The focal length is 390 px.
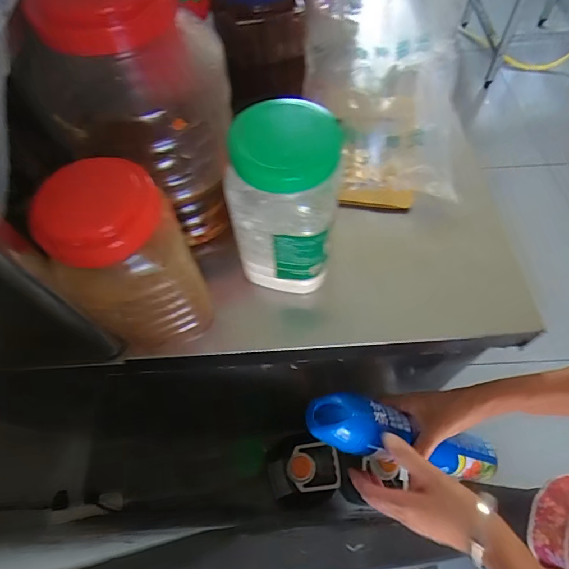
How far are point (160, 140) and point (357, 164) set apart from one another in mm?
240

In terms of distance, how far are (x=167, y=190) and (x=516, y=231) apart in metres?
1.96

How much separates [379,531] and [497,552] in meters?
0.12

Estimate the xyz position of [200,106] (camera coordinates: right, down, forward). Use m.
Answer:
(-0.078, -0.166, 0.366)

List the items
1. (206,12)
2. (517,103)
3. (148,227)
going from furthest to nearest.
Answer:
(517,103), (206,12), (148,227)

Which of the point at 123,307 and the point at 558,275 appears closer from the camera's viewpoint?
the point at 123,307

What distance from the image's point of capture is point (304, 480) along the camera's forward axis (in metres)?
0.80

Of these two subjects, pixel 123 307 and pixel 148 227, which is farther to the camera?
pixel 123 307

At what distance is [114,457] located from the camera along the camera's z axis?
96.5 cm

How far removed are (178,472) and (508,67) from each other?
6.737ft

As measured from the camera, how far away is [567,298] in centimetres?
196.1

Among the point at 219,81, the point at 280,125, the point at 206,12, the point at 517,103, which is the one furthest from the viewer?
the point at 517,103

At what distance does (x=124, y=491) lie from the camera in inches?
38.51

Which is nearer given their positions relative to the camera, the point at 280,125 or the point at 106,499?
the point at 280,125

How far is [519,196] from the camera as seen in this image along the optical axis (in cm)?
184.3

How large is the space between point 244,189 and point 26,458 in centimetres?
86.2

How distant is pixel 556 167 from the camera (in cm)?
179.1

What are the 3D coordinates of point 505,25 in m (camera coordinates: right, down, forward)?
(0.853, -1.000, 1.520)

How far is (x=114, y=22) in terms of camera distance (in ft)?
0.94

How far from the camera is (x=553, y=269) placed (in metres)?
1.96

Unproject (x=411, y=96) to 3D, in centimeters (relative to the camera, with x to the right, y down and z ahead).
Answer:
(18.0, -26.8, 56.0)

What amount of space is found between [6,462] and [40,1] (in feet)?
2.96

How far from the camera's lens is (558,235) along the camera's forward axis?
1.91m
